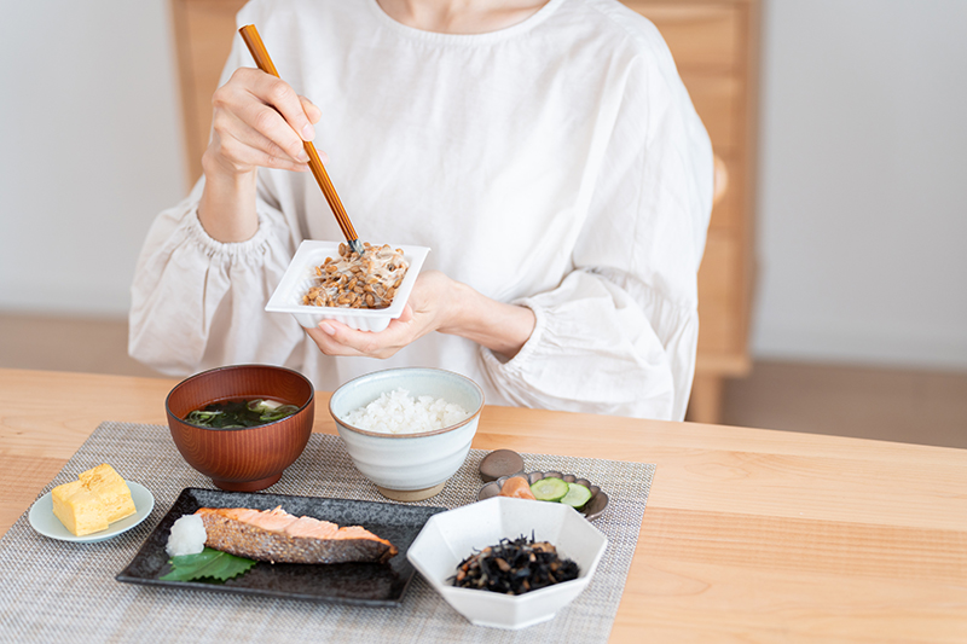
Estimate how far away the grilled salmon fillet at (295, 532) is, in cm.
92.8
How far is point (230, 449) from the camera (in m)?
1.048
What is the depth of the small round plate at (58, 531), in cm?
99.4
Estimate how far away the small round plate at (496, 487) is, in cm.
102.4
